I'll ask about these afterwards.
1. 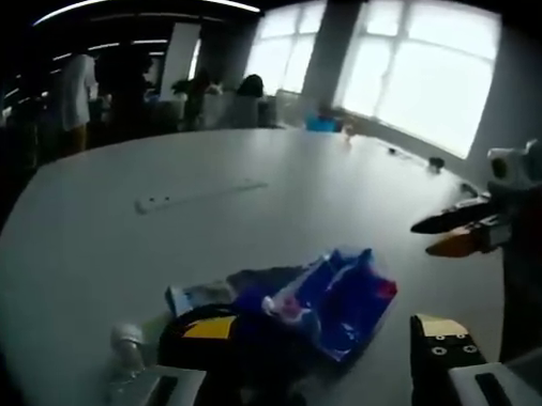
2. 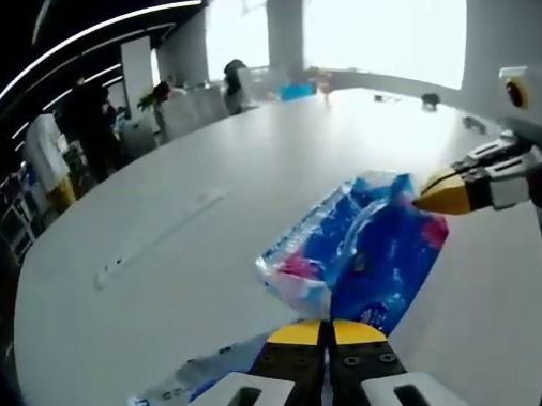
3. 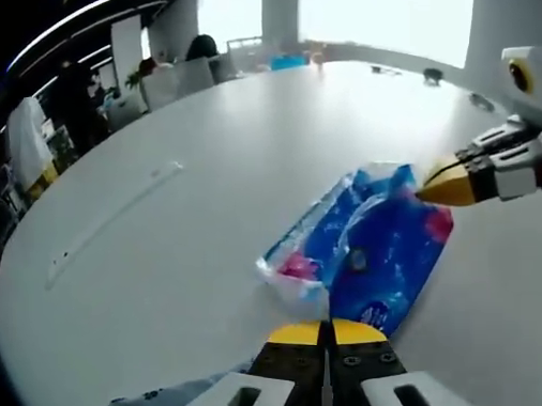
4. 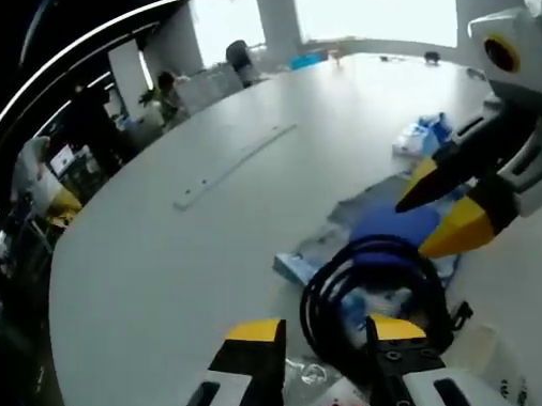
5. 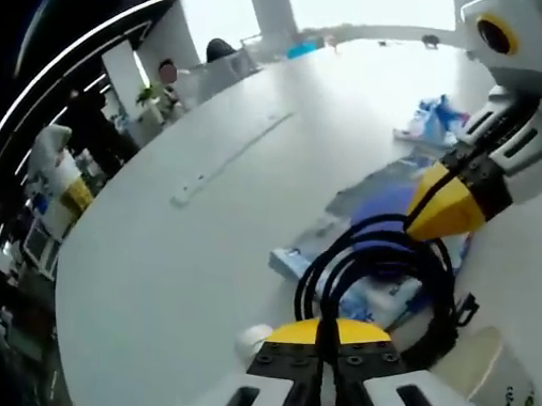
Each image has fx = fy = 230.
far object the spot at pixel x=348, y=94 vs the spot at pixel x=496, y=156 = the spot at pixel x=348, y=94
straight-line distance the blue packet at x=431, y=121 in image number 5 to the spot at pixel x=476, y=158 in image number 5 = 19.2 centimetres
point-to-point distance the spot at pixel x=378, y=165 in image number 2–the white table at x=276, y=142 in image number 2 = 29.2 centimetres
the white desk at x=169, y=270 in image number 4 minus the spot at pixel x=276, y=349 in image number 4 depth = 18.2 centimetres
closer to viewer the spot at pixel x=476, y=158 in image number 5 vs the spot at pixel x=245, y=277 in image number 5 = the spot at pixel x=476, y=158 in image number 5
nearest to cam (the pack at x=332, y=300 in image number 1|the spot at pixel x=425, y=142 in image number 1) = the pack at x=332, y=300 in image number 1
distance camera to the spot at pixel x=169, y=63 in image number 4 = 421.8 centimetres
